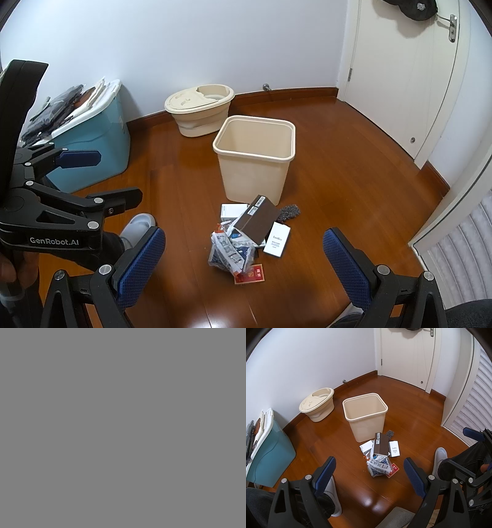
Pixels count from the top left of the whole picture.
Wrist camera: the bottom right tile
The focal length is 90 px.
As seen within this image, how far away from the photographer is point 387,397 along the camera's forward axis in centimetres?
100.6

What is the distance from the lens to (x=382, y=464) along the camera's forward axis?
19.11 inches

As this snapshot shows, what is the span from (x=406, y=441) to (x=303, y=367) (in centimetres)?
116.6

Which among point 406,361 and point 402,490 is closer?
point 402,490

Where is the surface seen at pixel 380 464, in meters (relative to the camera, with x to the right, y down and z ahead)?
(0.064, 0.176, 0.484)

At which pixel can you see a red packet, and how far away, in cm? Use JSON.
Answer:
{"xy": [394, 469], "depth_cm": 53.0}

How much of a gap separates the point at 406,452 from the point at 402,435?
5.59 inches

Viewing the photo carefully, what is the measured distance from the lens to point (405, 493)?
1.478ft

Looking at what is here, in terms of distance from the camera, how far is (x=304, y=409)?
2.212 ft

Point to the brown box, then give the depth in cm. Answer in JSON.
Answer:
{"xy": [381, 444], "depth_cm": 55.2}

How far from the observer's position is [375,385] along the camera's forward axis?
121.0 cm

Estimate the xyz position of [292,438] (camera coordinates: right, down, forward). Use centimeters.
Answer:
(-77.3, 6.9, 73.3)

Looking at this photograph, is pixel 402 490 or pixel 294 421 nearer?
pixel 402 490

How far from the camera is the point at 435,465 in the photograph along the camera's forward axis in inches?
20.07

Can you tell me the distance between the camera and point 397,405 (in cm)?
91.8

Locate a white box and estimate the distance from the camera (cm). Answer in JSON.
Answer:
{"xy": [394, 448], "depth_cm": 56.0}

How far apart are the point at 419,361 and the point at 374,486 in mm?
1477

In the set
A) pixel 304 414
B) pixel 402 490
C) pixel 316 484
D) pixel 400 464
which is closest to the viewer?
pixel 316 484

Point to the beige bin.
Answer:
(365, 414)

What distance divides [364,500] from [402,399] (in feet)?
3.309

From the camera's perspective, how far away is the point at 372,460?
511 mm
